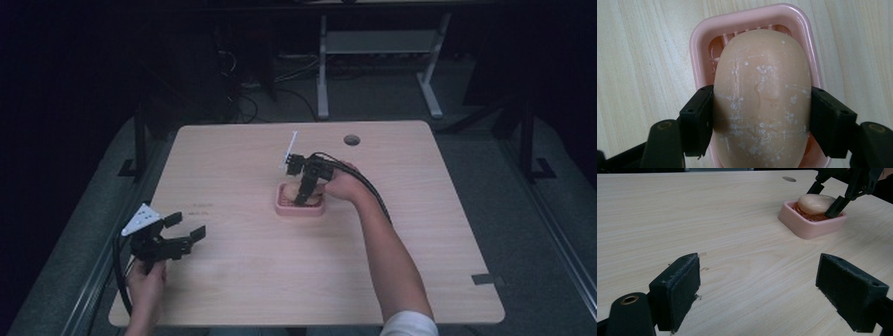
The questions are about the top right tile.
From the lens, the pale soap bar near x=762, y=105 is about 0.07 m away.
The spot at x=681, y=51 has a depth from the camera of 0.14 m.
Of the spot at x=852, y=40 and the pink dish near x=702, y=38, the one with the larger depth is the spot at x=852, y=40.
The estimated depth of the spot at x=649, y=71 from the camera is 0.14 m.
Along the camera's viewing axis, the spot at x=756, y=154 is 0.07 m out.
